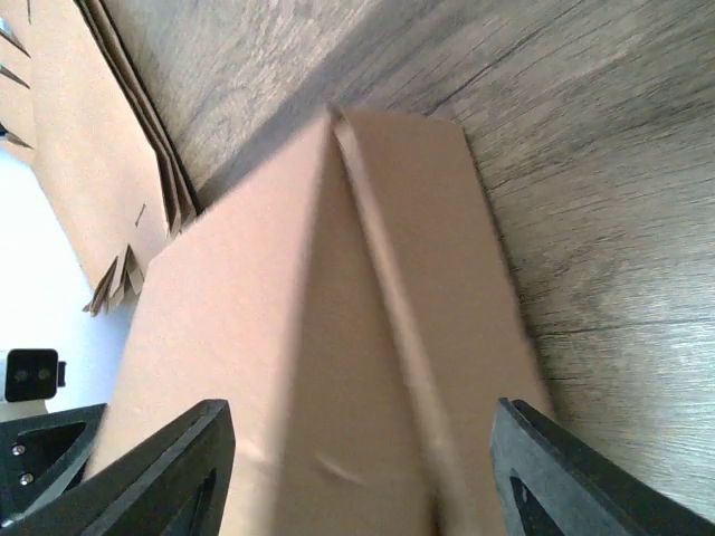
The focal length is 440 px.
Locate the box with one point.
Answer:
[279,335]

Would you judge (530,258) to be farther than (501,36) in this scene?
Yes

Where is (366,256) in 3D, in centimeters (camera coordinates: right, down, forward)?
(0.4, -0.4, 13.7)

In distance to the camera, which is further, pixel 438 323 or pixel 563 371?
pixel 563 371

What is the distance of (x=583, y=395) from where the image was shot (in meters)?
0.176

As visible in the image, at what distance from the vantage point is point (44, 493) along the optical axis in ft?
0.940

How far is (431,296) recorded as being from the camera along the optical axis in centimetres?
14.1

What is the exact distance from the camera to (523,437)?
7.8cm

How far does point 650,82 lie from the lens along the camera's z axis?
0.124 metres

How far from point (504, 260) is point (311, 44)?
13.9 centimetres

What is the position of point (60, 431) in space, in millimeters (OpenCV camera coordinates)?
(-216, 120, 316)

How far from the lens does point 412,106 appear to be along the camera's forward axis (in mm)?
184

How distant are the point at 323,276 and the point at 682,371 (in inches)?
4.94

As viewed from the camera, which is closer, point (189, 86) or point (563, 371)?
point (563, 371)

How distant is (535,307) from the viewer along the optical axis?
17.7 cm

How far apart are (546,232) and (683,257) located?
4.3 centimetres

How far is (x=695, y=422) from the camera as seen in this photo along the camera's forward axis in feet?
0.489

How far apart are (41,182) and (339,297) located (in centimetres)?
86.3
